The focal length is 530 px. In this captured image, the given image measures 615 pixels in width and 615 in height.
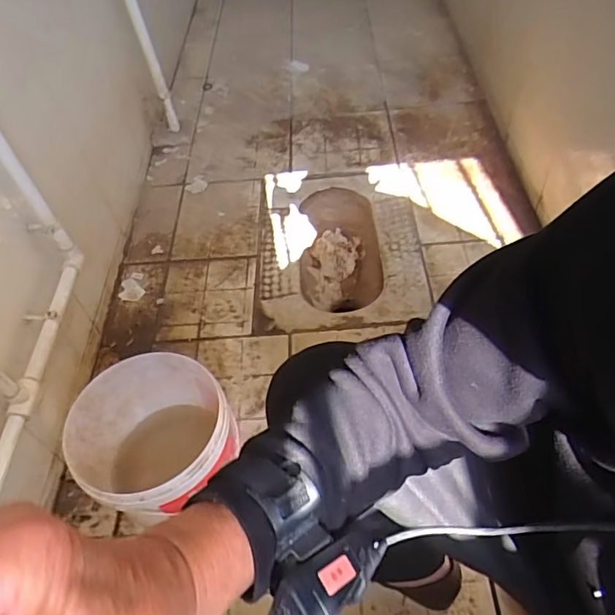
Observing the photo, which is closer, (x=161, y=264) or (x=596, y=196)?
(x=596, y=196)

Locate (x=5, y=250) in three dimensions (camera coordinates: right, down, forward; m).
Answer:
(-0.537, -0.102, 0.943)

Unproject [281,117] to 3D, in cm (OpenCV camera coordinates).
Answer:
(-8.5, -62.2, 173.8)

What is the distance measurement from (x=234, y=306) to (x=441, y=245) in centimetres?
53.0

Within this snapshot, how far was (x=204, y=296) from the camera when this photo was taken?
126.6cm

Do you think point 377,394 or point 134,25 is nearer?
point 377,394

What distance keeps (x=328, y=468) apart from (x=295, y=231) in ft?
3.828

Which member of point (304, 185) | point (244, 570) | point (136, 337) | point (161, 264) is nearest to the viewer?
point (244, 570)

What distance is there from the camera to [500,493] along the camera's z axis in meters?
0.456

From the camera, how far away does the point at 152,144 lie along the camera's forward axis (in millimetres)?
1642

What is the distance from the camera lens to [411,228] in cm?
135.7

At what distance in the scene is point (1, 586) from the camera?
7.34 inches

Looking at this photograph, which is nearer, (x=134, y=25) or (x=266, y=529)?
(x=266, y=529)

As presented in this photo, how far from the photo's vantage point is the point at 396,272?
4.196ft

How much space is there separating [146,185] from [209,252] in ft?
1.161

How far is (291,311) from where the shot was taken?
1.230 meters

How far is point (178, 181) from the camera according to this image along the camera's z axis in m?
1.553

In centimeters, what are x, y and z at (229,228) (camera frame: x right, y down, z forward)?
(-20.8, -21.0, 141.5)

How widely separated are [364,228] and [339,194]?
12.3 centimetres

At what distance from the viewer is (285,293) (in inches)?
50.09

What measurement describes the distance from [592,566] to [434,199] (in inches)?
46.96

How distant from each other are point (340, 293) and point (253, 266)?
0.819 feet

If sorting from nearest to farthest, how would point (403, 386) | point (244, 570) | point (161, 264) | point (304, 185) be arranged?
1. point (244, 570)
2. point (403, 386)
3. point (161, 264)
4. point (304, 185)
